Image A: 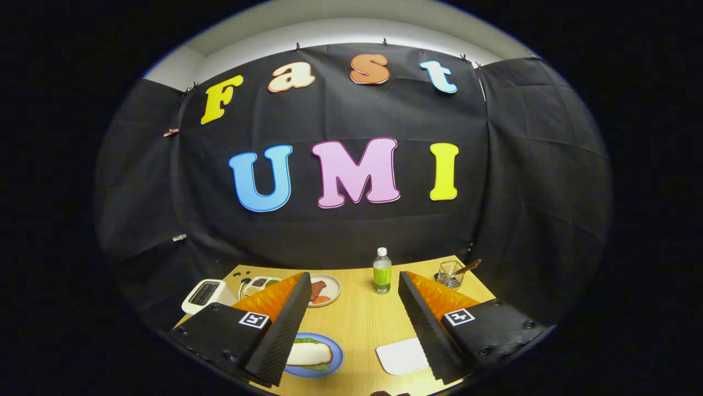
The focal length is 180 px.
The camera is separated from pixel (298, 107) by 63.8cm.
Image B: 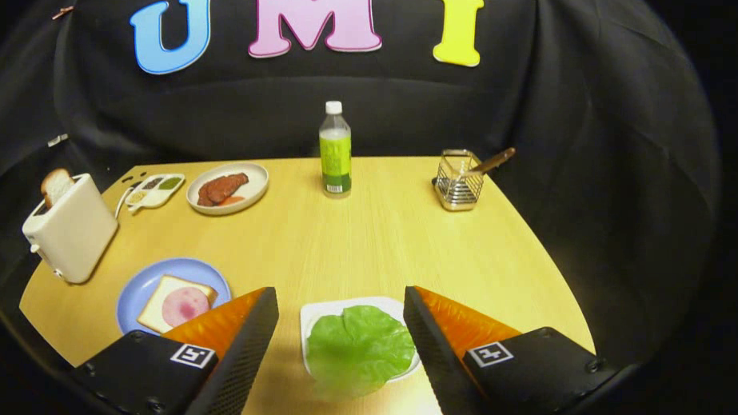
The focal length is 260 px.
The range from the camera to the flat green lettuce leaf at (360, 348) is 25.4cm.
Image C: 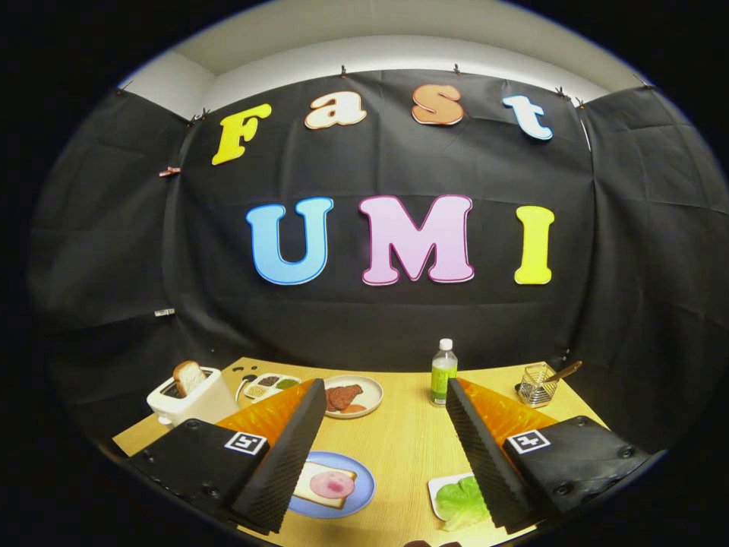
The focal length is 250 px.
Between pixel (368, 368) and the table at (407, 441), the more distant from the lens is pixel (368, 368).
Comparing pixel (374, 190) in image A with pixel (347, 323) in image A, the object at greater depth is pixel (374, 190) in image A.
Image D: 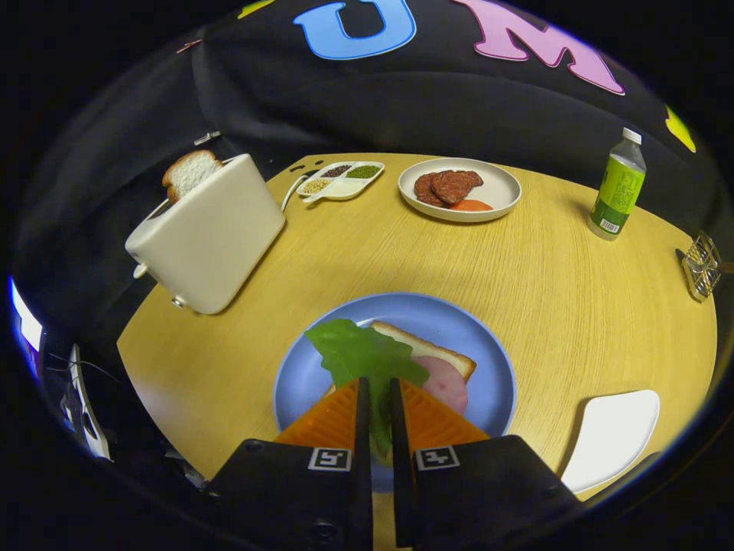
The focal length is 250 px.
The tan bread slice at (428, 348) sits 18.5cm from the camera.
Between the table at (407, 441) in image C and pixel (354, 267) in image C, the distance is 56.8cm.
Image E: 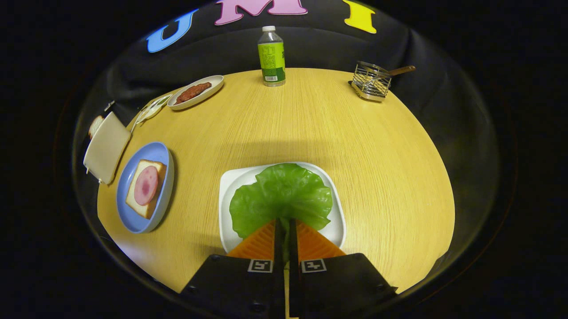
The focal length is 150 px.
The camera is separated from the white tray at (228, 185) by 17.1cm.
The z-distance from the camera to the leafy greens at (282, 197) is 15.5cm.
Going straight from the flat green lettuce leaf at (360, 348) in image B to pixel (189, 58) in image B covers 83.2cm.
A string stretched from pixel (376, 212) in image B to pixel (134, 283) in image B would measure 44.7cm.
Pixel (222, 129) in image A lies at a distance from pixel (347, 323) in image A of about 107.9cm.
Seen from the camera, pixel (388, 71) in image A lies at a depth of 60.9cm.
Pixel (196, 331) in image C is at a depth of 88.7cm.
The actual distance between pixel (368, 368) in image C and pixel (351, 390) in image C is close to 20.1cm.
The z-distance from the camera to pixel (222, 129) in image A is 63.2cm.
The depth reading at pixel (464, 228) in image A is 82.7cm.
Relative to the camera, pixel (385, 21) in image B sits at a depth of 50.9cm.
